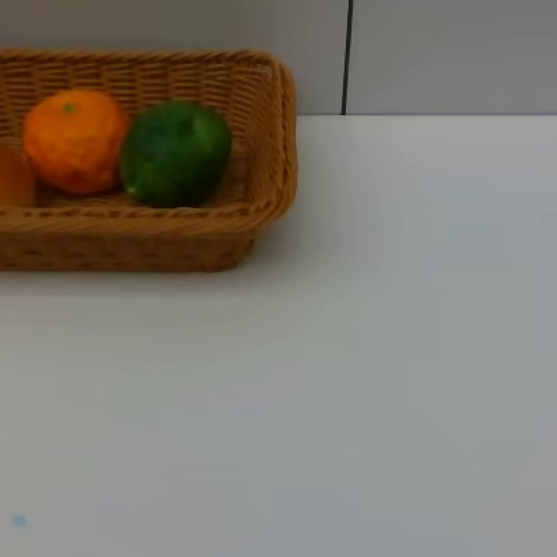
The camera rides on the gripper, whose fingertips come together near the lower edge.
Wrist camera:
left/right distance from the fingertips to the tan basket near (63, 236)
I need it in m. Left: 0.12 meters
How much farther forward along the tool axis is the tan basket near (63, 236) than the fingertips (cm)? 39 centimeters
